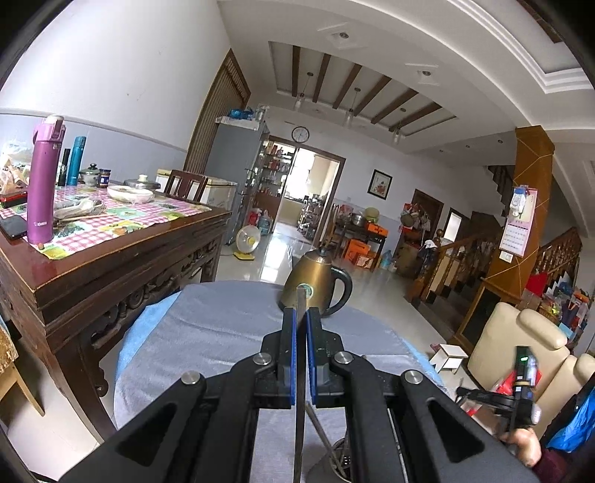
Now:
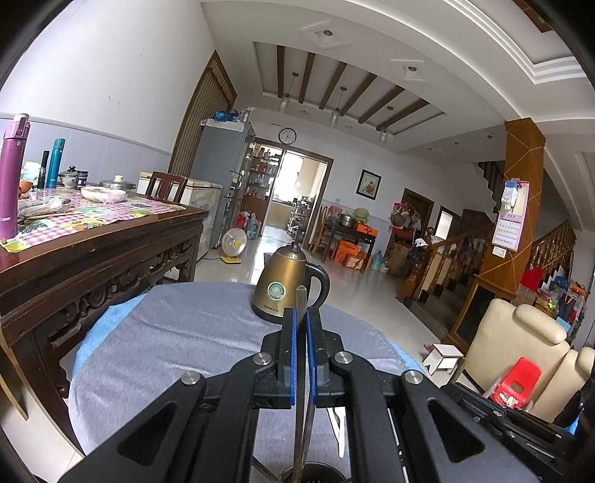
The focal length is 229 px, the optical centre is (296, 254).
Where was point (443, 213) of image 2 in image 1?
[453, 214]
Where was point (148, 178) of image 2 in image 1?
[166, 176]
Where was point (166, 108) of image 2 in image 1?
[182, 106]
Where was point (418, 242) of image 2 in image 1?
[428, 243]
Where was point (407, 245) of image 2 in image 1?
[416, 245]
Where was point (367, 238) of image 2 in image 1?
[377, 237]
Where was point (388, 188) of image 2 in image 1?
[398, 188]
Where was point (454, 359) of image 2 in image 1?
[459, 359]
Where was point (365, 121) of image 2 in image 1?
[378, 122]
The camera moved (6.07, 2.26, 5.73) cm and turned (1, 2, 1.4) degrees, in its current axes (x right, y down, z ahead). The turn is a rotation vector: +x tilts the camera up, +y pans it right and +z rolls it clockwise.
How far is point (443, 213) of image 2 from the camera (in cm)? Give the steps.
In image 1: (453, 214)
Lens distortion: too large to triangulate
Depth ~ 497.3 cm
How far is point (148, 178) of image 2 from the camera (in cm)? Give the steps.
In image 1: (166, 176)
Lens distortion: too large to triangulate
Depth ~ 145.0 cm
